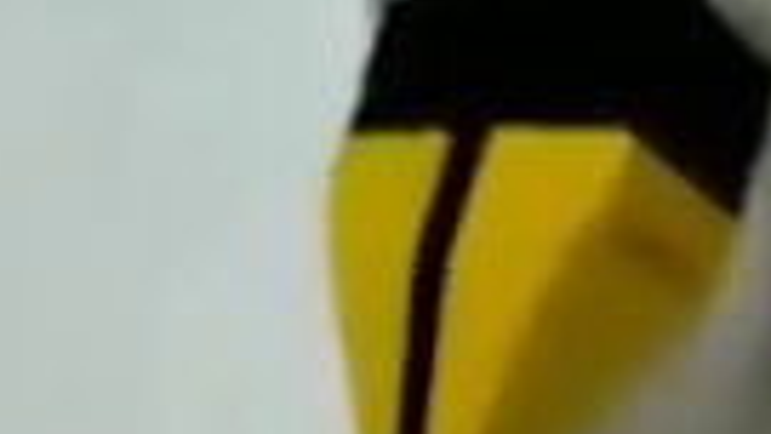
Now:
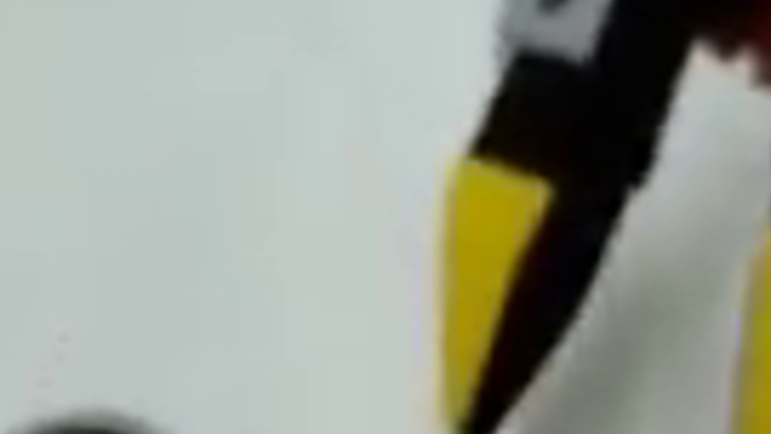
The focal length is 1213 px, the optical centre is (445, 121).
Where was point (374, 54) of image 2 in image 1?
[219, 15]
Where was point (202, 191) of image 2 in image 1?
[24, 184]
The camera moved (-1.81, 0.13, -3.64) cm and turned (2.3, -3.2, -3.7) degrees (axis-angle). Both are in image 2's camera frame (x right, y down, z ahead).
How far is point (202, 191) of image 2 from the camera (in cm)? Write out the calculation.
In image 1: (24, 184)
Lens distortion: too large to triangulate
Estimated depth ≈ 28.5 cm
